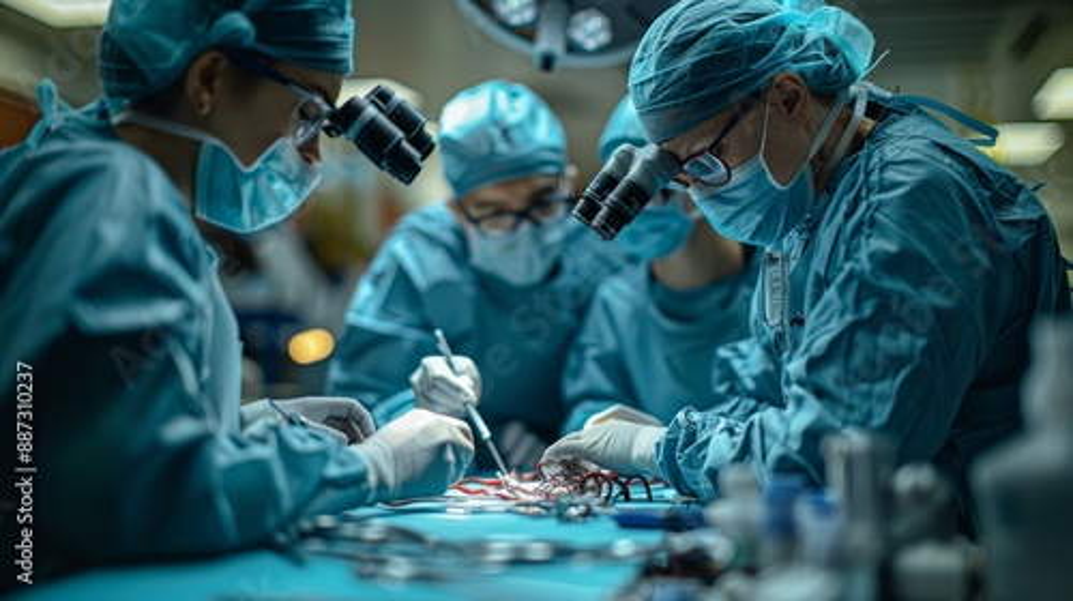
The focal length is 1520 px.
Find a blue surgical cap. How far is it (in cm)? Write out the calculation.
Position in the image: (498, 136)
Opposite edges: (441, 142), (563, 132)
Span in the image = √((563 - 441)² + (142 - 132)²) = 122 px
Physical span ≈ 19.9 cm
Depth = focal length · physical span / span in the image = 1520 · 19.9 / 122 = 247.9 cm
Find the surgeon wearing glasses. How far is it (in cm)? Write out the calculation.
Position in the image: (479, 282)
Opposite edges: (479, 466), (526, 89)
Span in the image = √((526 - 479)² + (466 - 89)²) = 380 px
Physical span ≈ 61.8 cm
Depth = focal length · physical span / span in the image = 1520 · 61.8 / 380 = 247.2 cm
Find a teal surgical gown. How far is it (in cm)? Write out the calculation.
Position in the image: (466, 320)
Opposite edges: (344, 329), (582, 314)
Span in the image = √((582 - 344)² + (329 - 314)²) = 238 px
Physical span ≈ 38.9 cm
Depth = focal length · physical span / span in the image = 1520 · 38.9 / 238 = 248.4 cm
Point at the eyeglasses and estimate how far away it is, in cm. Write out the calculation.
Position in the image: (516, 217)
Opposite edges: (466, 220), (571, 202)
Span in the image = √((571 - 466)² + (220 - 202)²) = 107 px
Physical span ≈ 17.3 cm
Depth = focal length · physical span / span in the image = 1520 · 17.3 / 107 = 245.8 cm
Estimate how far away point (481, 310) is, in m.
2.481
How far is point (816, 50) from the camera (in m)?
1.788
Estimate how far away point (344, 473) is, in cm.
161.6
